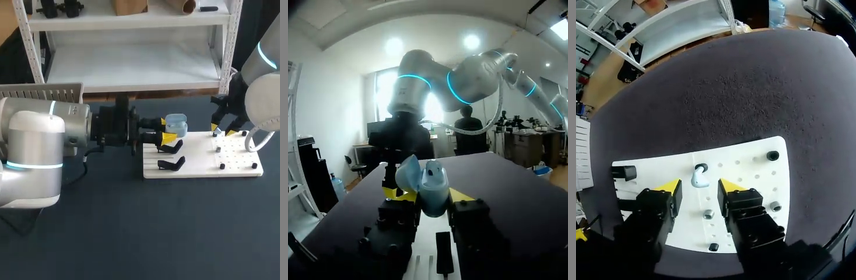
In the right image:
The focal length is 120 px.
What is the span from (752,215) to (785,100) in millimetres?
139

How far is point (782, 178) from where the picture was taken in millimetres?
124

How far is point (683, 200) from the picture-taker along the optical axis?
0.145m

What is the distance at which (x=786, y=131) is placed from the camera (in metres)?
0.134

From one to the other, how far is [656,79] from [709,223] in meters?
0.248

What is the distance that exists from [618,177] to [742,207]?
196mm

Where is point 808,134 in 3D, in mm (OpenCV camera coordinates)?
(119, -7, 127)

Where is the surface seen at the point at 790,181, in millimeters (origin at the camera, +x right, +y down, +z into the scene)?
(93, 51, 127)

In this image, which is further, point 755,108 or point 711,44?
point 711,44

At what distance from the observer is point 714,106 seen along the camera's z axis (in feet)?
0.514

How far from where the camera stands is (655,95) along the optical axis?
0.181m

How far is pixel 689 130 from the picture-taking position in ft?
0.527

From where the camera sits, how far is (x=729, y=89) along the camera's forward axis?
15.5cm

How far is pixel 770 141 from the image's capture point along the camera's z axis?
13.1 cm

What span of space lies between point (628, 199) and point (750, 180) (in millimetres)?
213

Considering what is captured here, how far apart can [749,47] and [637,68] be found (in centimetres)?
153.0

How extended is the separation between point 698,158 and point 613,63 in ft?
9.767

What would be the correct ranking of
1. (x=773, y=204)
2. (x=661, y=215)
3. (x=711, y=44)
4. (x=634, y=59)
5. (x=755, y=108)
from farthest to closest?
(x=634, y=59), (x=711, y=44), (x=755, y=108), (x=773, y=204), (x=661, y=215)

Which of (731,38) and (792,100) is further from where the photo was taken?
(731,38)

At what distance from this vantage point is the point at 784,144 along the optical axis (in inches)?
5.05

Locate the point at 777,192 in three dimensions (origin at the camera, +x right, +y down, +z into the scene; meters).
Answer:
(0.074, 0.061, 0.123)

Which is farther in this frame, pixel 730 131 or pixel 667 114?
pixel 667 114

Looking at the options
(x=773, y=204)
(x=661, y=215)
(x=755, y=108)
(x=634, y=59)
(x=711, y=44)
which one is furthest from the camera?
(x=634, y=59)
